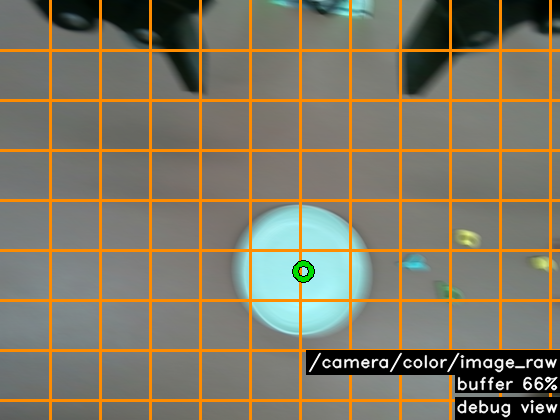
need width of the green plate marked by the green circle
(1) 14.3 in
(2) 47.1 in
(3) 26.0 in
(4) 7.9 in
4

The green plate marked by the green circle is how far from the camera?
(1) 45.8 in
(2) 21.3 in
2

